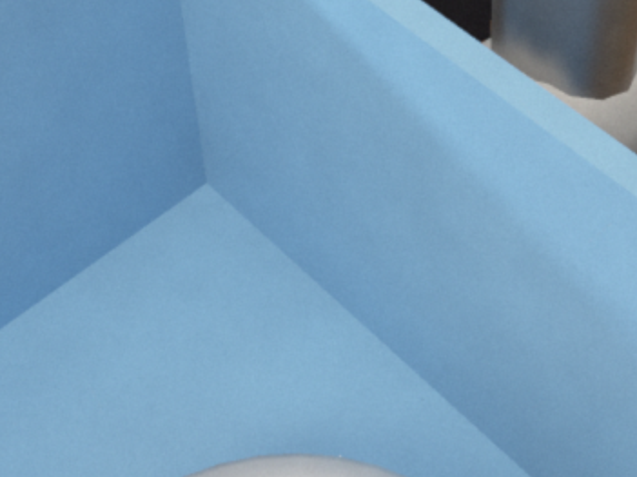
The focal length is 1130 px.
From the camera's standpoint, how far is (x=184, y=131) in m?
0.576

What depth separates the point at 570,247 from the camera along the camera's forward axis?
388 mm

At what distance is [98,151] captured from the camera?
536 mm

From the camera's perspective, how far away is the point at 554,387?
45.5cm

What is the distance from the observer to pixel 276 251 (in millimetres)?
596

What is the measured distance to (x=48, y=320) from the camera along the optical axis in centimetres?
57.3

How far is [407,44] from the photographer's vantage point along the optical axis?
391mm
